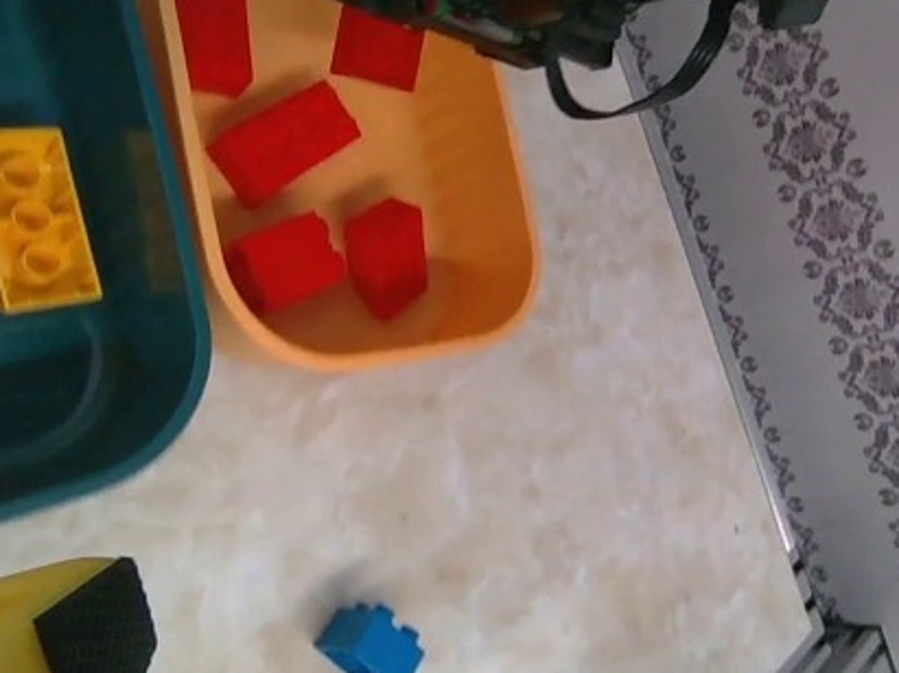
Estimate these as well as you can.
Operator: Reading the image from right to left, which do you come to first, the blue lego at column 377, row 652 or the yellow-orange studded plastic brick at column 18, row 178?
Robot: the blue lego
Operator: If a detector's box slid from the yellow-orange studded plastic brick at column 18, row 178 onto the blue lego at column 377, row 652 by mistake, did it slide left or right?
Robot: right
